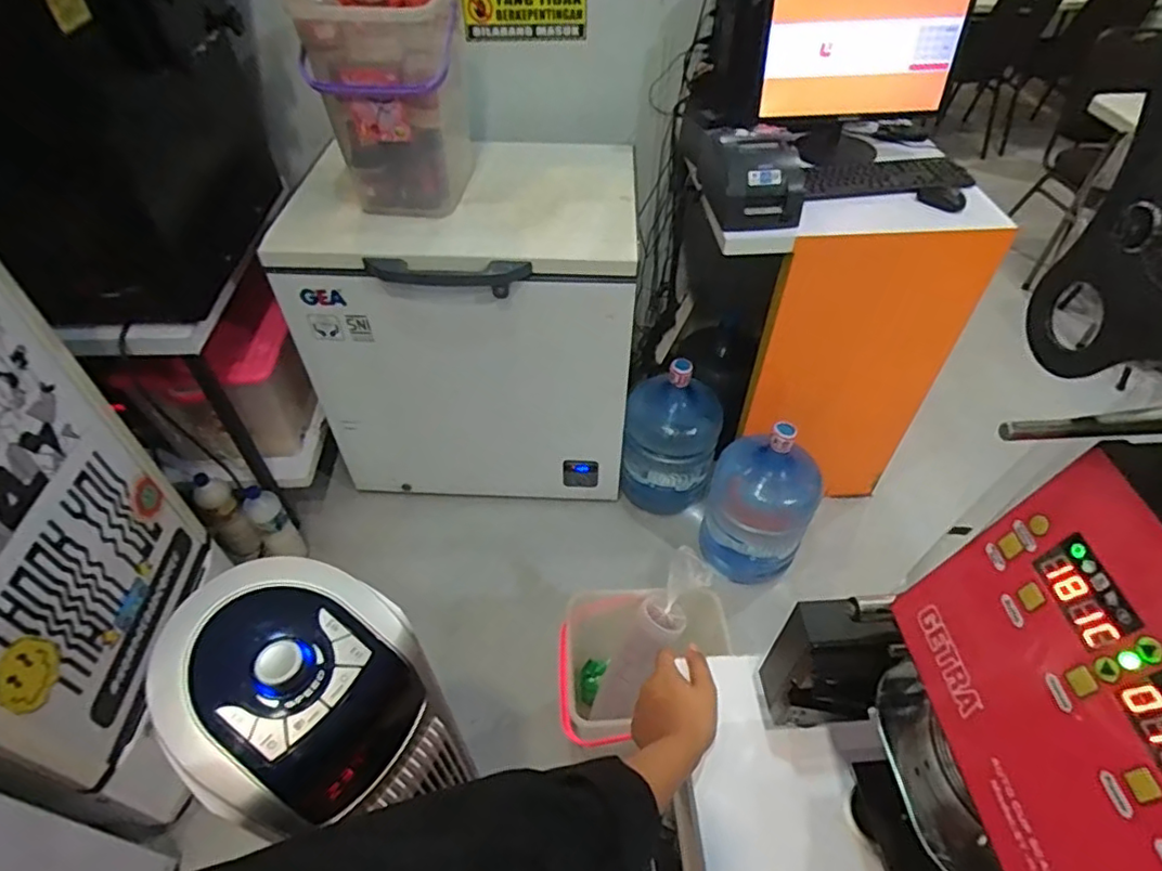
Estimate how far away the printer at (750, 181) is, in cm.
132.0
